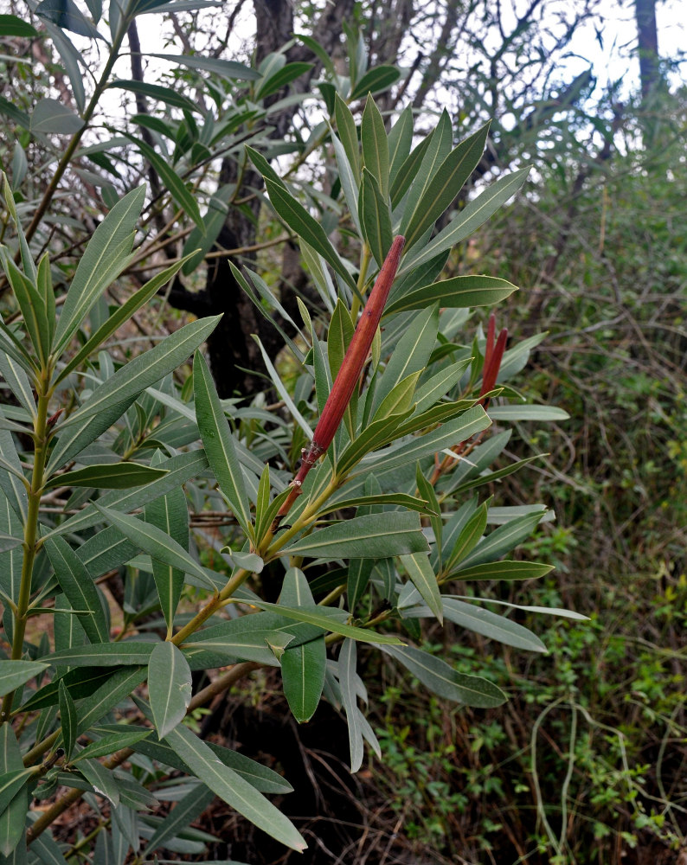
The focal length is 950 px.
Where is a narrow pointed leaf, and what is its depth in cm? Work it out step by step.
Pixel: (219, 442)
Edges: (196, 354), (245, 530)
Span in pixels = sqrt((245 - 196)^2 + (530 - 354)^2) = 183 px
True span: about 9.1 cm
Distance = focal length * true span / span in pixels = 950 * 9.1 / 183 = 47.2 cm
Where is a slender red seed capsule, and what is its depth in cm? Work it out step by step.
Pixel: (345, 374)
Edges: (275, 530), (402, 237)
Span in pixels = sqrt((402 - 275)^2 + (530 - 237)^2) = 319 px
True span: about 14.7 cm
Distance = focal length * true span / span in pixels = 950 * 14.7 / 319 = 43.8 cm
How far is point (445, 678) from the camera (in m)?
0.586
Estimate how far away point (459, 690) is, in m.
0.577
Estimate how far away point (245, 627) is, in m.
0.465
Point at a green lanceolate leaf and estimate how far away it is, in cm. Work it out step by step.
Pixel: (178, 532)
Edges: (157, 452), (168, 637)
Span in pixels = sqrt((168 - 157)^2 + (637 - 452)^2) = 185 px
True span: about 9.5 cm
Distance = focal length * true span / span in pixels = 950 * 9.5 / 185 = 48.8 cm
